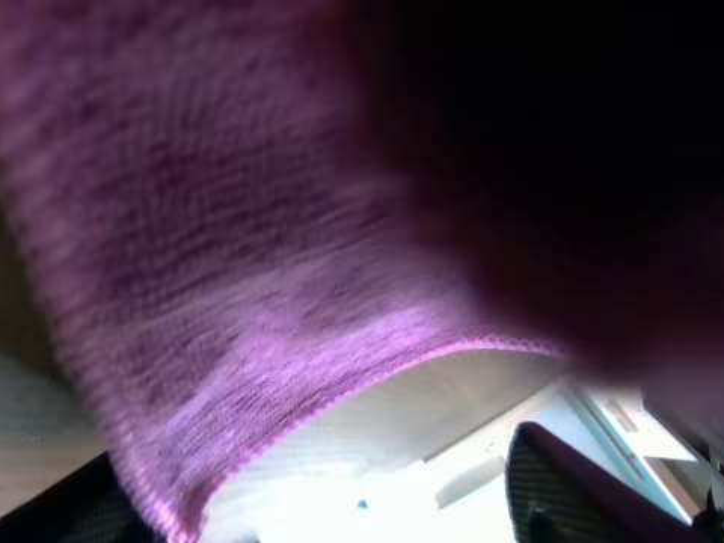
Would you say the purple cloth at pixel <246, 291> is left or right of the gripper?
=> left
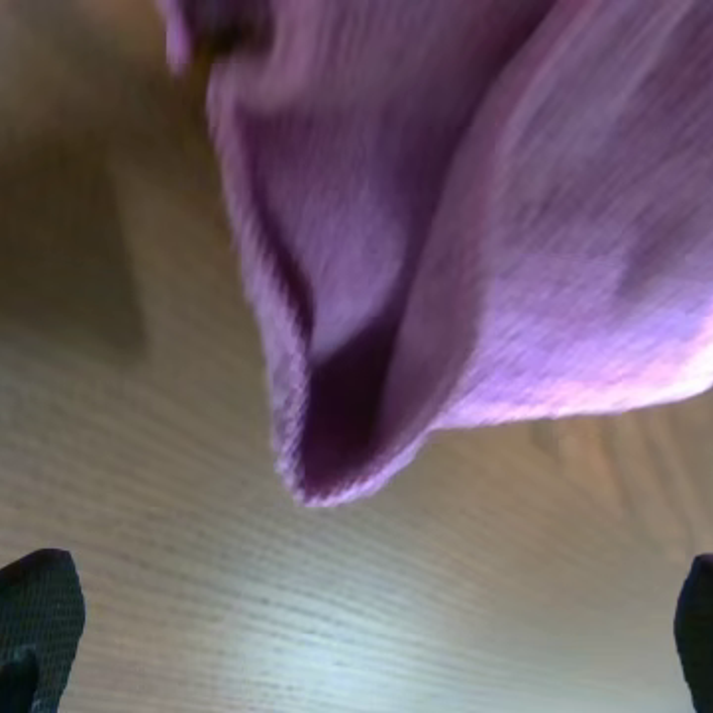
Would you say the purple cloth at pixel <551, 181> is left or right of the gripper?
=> right
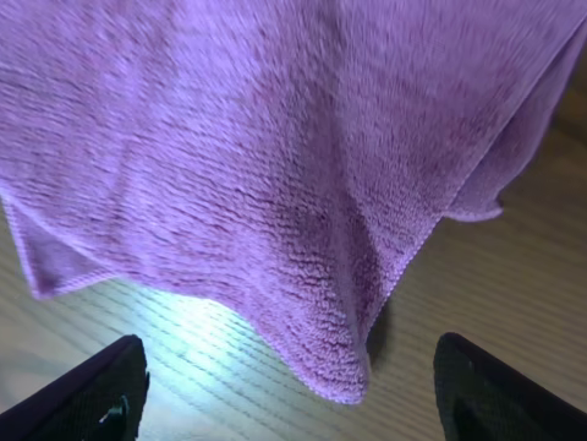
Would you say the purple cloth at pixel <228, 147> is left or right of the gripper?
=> left
